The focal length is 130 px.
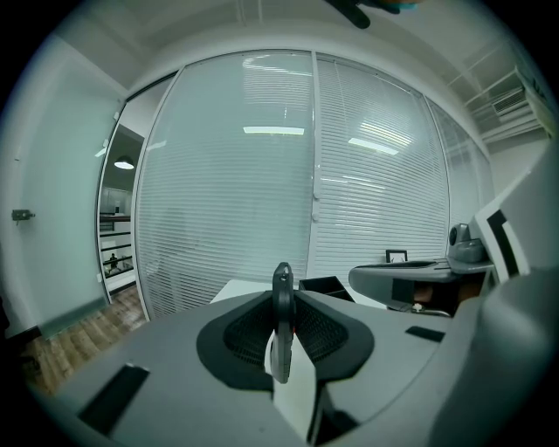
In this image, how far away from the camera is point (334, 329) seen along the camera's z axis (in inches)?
2.45

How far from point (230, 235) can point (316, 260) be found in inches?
17.00

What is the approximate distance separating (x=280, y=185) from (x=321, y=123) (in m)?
0.41

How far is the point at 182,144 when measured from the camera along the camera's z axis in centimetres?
58.6

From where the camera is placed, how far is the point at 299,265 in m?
0.61

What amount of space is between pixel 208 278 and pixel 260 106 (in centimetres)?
97.2

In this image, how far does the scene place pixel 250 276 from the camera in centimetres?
61.4

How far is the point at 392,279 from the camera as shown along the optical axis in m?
0.08

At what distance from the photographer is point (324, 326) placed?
67 millimetres

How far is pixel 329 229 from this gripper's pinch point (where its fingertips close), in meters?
0.54

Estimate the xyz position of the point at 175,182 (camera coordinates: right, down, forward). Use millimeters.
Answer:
(-583, -232, 596)

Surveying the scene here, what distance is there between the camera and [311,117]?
0.58m

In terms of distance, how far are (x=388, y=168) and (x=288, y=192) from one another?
0.58 m

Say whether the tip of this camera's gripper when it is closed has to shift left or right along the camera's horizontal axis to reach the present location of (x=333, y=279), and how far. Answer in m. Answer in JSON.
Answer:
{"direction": "right", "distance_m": 0.160}

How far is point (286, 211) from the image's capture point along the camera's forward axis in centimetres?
60.1

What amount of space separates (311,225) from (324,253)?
0.502 ft

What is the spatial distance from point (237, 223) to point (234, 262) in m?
0.19

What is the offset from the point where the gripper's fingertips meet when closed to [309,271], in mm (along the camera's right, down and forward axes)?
(125, 170, 482)

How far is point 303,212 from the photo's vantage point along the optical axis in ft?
1.97

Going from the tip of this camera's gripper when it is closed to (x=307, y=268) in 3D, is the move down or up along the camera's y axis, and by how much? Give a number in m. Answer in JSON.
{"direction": "down", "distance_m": 0.152}

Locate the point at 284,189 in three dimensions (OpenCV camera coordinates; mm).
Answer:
(13, -166, 597)

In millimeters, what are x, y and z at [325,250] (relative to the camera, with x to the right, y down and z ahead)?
(209, 122, 603)
